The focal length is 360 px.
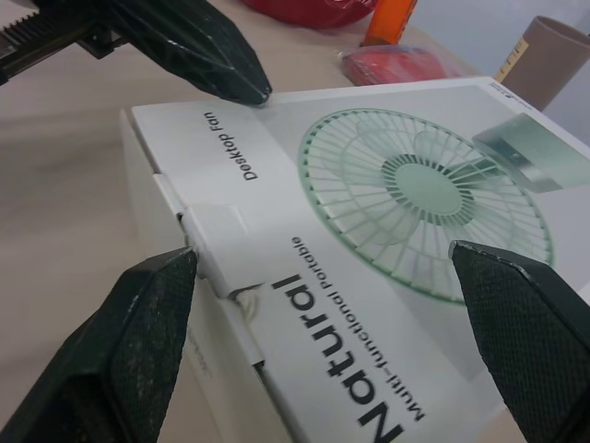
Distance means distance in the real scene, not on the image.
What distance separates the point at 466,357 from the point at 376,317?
27 millimetres

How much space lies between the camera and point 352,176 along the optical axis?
0.467ft

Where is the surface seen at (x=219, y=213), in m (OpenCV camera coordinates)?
(-0.024, -0.003, 0.113)

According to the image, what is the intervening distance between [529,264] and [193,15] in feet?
0.47

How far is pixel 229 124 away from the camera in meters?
0.15

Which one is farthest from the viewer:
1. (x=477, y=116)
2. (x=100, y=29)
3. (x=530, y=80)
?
(x=530, y=80)

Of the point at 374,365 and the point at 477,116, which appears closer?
the point at 374,365

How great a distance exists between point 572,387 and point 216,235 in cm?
8.8

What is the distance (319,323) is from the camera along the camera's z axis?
0.10m

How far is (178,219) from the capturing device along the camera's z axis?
0.11 metres

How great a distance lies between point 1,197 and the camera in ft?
0.63

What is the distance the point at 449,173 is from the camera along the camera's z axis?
0.535ft

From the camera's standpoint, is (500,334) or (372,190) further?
(372,190)

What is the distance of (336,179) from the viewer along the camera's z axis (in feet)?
0.45

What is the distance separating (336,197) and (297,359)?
0.202 ft

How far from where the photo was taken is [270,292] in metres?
0.10

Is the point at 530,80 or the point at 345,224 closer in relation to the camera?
the point at 345,224

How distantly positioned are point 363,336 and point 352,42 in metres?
0.47

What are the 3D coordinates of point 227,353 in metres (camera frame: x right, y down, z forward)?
(-0.020, 0.038, 0.104)

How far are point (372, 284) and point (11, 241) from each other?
0.587 feet

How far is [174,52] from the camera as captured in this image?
14.0 cm

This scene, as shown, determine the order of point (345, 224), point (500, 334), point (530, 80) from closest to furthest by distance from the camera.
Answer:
1. point (500, 334)
2. point (345, 224)
3. point (530, 80)

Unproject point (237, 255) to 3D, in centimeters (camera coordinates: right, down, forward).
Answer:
(-1.7, 0.9, 10.5)
